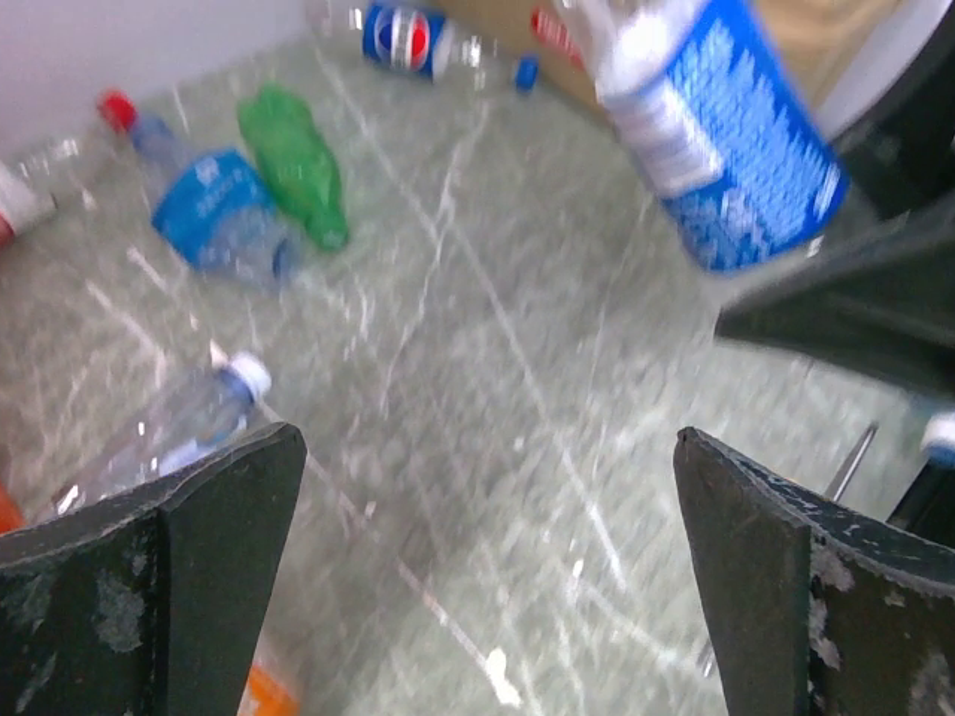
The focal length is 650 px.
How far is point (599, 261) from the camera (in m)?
0.56
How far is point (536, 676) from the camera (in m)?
0.39
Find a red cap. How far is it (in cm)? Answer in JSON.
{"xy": [117, 111], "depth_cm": 52.6}
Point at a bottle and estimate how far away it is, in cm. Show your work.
Pixel: (218, 223)
Opposite edges: (154, 228), (236, 151)
Apparent size = sqrt((236 - 154)^2 + (228 - 151)^2) = 112 px
Real size: about 8.7 cm
Distance = focal length * real size / apparent size = 650 * 8.7 / 112 = 50.5 cm
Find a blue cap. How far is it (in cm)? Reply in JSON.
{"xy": [530, 66], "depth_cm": 63.8}
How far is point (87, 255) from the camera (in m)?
0.50
